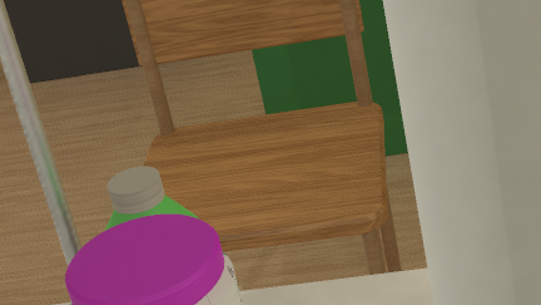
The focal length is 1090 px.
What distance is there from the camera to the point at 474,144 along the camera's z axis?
0.225 metres

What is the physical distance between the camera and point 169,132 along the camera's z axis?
206.3cm

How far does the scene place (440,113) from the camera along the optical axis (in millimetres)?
227

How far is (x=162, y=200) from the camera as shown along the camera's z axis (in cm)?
60.9

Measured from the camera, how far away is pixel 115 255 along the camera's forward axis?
20.97 inches

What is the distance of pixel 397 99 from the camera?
106.14 inches

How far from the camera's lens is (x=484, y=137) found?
8.76 inches

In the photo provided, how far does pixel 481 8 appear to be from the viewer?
8.23 inches

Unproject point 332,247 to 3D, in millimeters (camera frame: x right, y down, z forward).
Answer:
(140, 214, 2459)

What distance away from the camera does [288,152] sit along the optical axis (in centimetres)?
190.7
